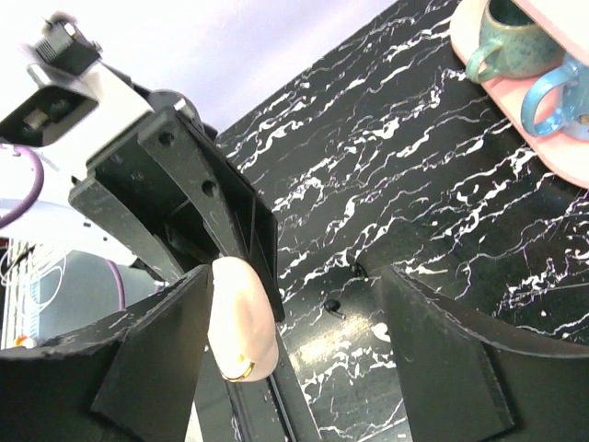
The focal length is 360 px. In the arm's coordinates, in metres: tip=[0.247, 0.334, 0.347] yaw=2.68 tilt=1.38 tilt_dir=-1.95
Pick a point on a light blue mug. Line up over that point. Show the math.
Light blue mug: pixel (569, 119)
Going straight down, the gripper lands at: (421, 363)
Gap right in the image ≈ 0.203 m
Gap up in the image ≈ 0.223 m
Image right, in the arm's axes = (cos(yaw), sin(yaw)) = (cos(2.68), sin(2.68)) = (-0.895, 0.445)
Image up, in the arm's axes = (-sin(yaw), cos(yaw)) = (-0.445, -0.895)
Move = gap right × image right + gap up × image up = 0.203 × (-0.895, 0.445) + 0.223 × (-0.445, -0.895) = (-0.281, -0.109) m
Goal = tip + move = (0.247, 0.334) + (-0.281, -0.109) = (-0.034, 0.225) m
Distance to move = √((-0.281)² + (-0.109)²) = 0.301 m
Lined up before the move (within 0.02 m)? 0.301 ≥ 0.02, so no
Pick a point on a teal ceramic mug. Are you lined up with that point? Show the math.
Teal ceramic mug: pixel (516, 50)
Going straight down, the gripper lands at: (421, 363)
Gap right in the image ≈ 0.177 m
Gap up in the image ≈ 0.316 m
Image right, in the arm's axes = (cos(yaw), sin(yaw)) = (cos(2.68), sin(2.68)) = (-0.895, 0.445)
Image up, in the arm's axes = (-sin(yaw), cos(yaw)) = (-0.445, -0.895)
Move = gap right × image right + gap up × image up = 0.177 × (-0.895, 0.445) + 0.316 × (-0.445, -0.895) = (-0.299, -0.204) m
Goal = tip + move = (0.247, 0.334) + (-0.299, -0.204) = (-0.052, 0.130) m
Distance to move = √((-0.299)² + (-0.204)²) = 0.362 m
Lined up (within 0.02 m)? 0.362 ≥ 0.02, so no
